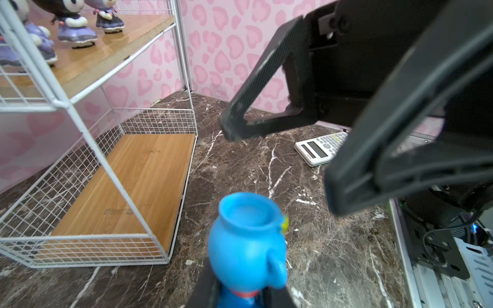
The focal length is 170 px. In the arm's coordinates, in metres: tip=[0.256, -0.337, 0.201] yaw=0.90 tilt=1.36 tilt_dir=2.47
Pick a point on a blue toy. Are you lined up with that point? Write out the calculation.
Blue toy: at (247, 240)
Spot straight below the gripper: (241, 250)
Gap right in the picture ≈ 0.000 m
Gap up in the picture ≈ -0.016 m (as if seen from straight overhead; perspective puts the point's pixel above the landing spot)
Picture right, in the arm's axes = (cos(yaw), sin(yaw)) = (cos(0.90), sin(0.90)) = (0.622, 0.783)
Picture up, in the arm's axes = (-sin(yaw), cos(yaw)) = (-0.783, 0.622)
Move = gap right × picture right + gap up × picture up = 0.000 × (0.622, 0.783) + (-0.016) × (-0.783, 0.622) = (0.013, -0.010) m
New position = tip + move = (0.256, -0.337) + (0.013, -0.010) = (0.269, -0.347) m
Distance to move = √(0.013² + (-0.010)²) = 0.016 m
Lined up (within 0.02 m)? 0.016 < 0.02, so yes
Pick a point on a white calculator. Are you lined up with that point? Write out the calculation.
White calculator: at (320, 148)
Spot straight below the gripper: (241, 250)
Gap right in the picture ≈ 0.209 m
Gap up in the picture ≈ 0.311 m
Picture right, in the arm's axes = (cos(yaw), sin(yaw)) = (cos(0.90), sin(0.90)) = (0.622, 0.783)
Picture up, in the arm's axes = (-sin(yaw), cos(yaw)) = (-0.783, 0.622)
Move = gap right × picture right + gap up × picture up = 0.209 × (0.622, 0.783) + 0.311 × (-0.783, 0.622) = (-0.114, 0.357) m
New position = tip + move = (0.256, -0.337) + (-0.114, 0.357) = (0.142, 0.020) m
Distance to move = √((-0.114)² + 0.357²) = 0.375 m
Lined up (within 0.02 m)? 0.375 ≥ 0.02, so no
